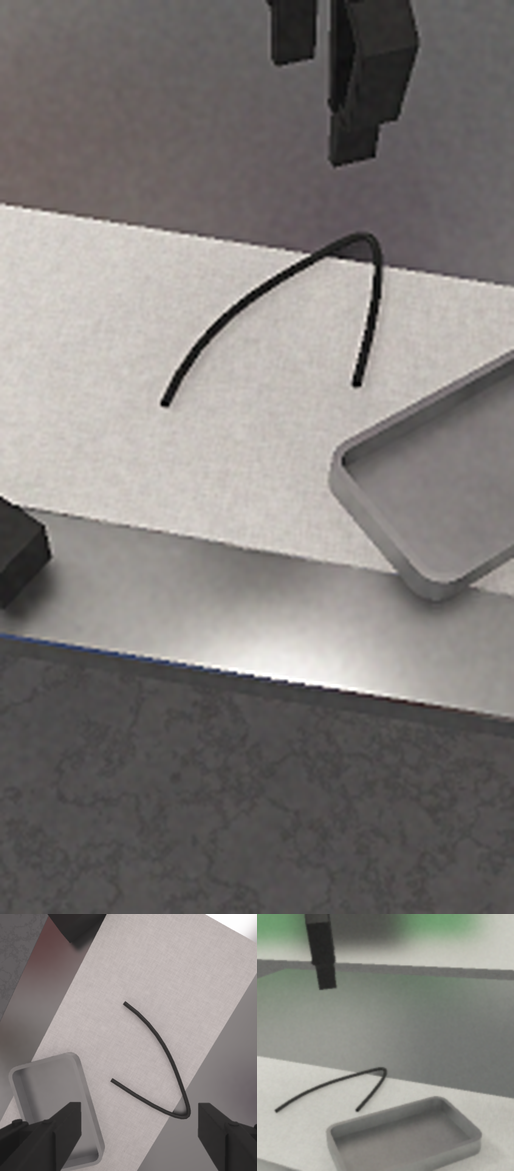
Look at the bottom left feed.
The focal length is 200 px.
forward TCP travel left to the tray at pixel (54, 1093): 20 cm
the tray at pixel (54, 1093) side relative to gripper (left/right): left
